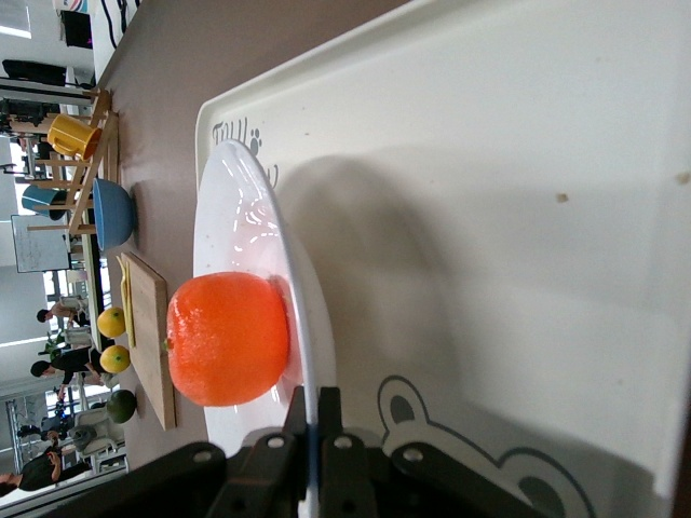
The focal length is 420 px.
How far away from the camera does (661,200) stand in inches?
3.93

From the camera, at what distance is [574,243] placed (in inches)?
4.65

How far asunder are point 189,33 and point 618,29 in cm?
42.0

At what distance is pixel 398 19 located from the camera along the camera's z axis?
0.166 metres

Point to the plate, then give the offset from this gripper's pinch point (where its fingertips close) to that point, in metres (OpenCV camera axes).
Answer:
(232, 222), offset (-0.061, -0.083, 0.094)

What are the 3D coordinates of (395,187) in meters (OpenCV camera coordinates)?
(0.020, -0.031, 0.178)

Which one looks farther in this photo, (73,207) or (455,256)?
(73,207)

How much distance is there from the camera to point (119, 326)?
36.48 inches

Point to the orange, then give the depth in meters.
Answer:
(227,337), 0.192 meters

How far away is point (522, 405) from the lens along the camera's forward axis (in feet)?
0.449

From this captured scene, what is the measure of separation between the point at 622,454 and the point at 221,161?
8.77 inches

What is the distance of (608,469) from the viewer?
0.381 feet

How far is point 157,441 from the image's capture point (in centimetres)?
77.7

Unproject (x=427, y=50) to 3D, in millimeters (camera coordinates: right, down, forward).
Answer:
(30, -80, 158)

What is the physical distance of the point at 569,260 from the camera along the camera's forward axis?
0.120 meters

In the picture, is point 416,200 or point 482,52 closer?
point 482,52

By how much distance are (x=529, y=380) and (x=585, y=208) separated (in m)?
0.057

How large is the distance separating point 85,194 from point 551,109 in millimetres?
993

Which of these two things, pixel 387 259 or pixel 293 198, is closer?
pixel 387 259
